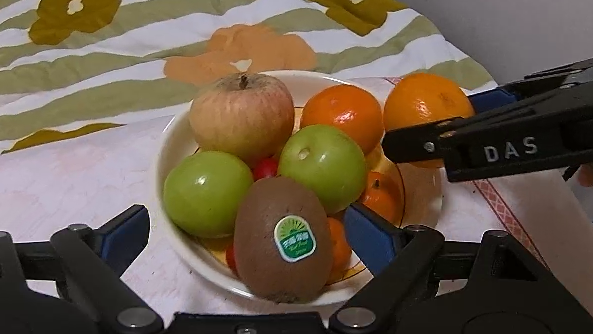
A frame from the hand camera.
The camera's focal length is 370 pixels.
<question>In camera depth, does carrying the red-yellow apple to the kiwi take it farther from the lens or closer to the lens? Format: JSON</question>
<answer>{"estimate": "closer"}</answer>
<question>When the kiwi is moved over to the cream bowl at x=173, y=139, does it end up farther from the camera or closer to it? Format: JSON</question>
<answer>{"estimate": "farther"}</answer>
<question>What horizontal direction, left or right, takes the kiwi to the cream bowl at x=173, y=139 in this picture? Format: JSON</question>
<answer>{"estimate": "left"}</answer>
